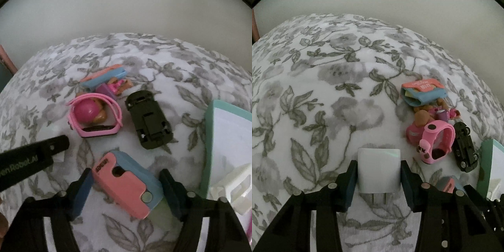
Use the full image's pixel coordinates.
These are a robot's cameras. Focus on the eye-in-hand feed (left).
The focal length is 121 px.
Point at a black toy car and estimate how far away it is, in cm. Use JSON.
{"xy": [148, 119], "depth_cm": 12.2}
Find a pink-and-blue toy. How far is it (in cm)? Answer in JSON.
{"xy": [127, 184], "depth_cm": 10.4}
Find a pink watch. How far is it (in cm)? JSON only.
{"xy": [100, 132], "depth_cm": 13.5}
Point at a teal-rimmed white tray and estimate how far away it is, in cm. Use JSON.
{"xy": [209, 141], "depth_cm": 10.6}
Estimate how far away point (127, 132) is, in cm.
14.8
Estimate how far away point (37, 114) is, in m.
0.193
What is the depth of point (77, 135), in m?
0.158
